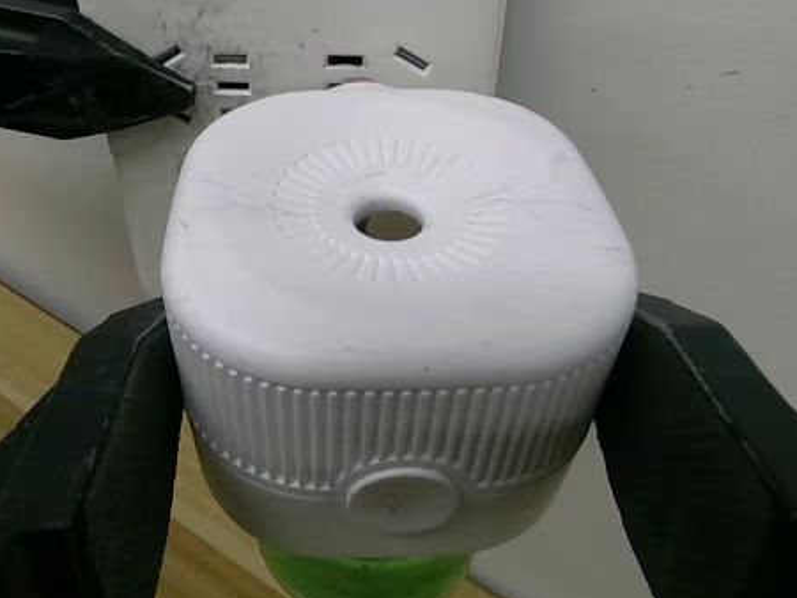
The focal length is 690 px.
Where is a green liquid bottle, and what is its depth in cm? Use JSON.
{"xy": [365, 593], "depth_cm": 10.1}
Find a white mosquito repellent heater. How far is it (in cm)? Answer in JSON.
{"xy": [394, 275], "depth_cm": 7.8}
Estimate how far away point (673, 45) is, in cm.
15.7
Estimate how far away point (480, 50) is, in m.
0.138
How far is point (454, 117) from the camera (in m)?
0.106
